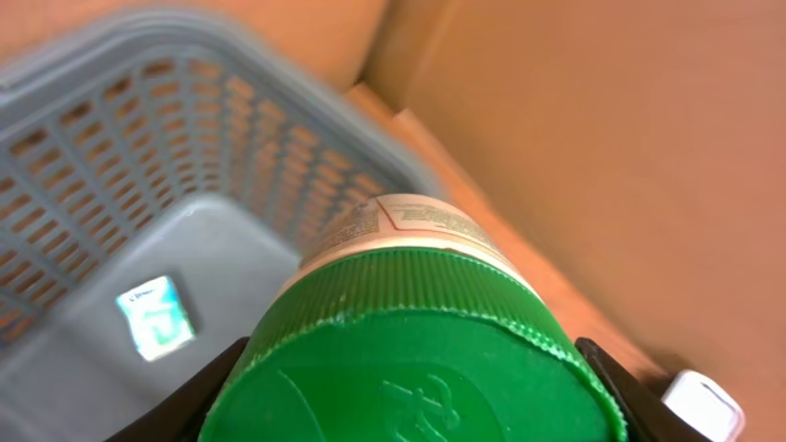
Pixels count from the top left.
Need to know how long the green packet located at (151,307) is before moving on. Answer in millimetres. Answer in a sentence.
In the real world, the longest dimension of the green packet located at (151,307) is about 76 millimetres.
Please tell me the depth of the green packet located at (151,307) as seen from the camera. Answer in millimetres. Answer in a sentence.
The camera depth at the green packet located at (151,307) is 413 millimetres.
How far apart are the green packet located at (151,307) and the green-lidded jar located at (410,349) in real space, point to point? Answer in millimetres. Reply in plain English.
Straight-line distance, the green packet located at (151,307) to the green-lidded jar located at (410,349): 441 millimetres.
